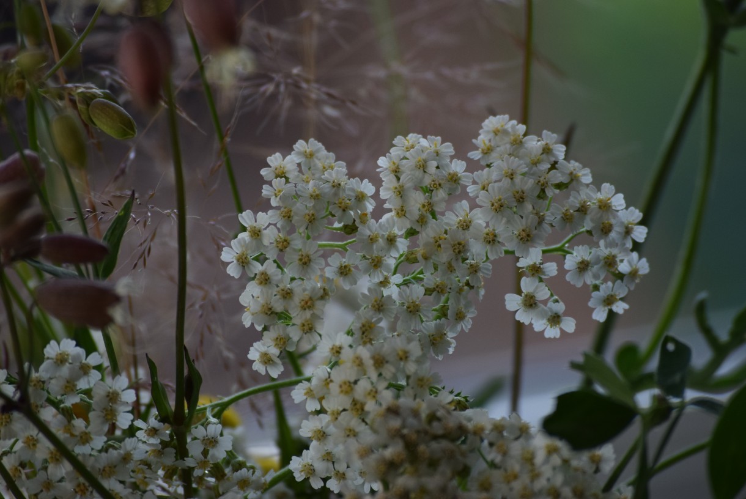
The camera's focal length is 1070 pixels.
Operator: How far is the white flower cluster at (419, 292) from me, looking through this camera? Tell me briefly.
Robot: Roughly 16.4 cm.
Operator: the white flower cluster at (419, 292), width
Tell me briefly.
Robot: 6.3 cm or so.
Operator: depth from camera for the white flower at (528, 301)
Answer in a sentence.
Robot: Its depth is about 17.0 cm.
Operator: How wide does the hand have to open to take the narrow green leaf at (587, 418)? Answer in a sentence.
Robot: That'd be about 0.9 cm.
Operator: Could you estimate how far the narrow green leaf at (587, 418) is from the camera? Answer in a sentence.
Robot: The narrow green leaf at (587, 418) sits about 16.1 cm away.
